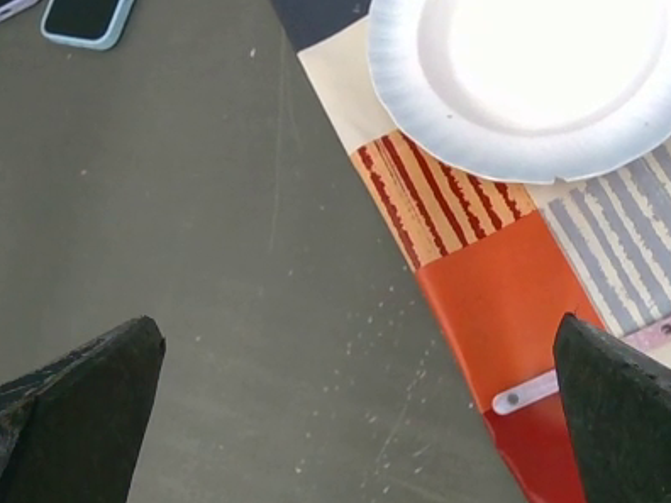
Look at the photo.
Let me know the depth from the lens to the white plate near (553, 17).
~39.9 cm
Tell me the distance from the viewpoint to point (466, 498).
~37.5 cm
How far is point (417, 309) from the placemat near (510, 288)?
~5.8 cm
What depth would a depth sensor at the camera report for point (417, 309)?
~40.9 cm
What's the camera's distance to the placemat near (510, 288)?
~38.8 cm
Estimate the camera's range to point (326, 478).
~40.6 cm
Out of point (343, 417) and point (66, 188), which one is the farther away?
point (66, 188)
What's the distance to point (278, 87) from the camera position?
~47.8 cm
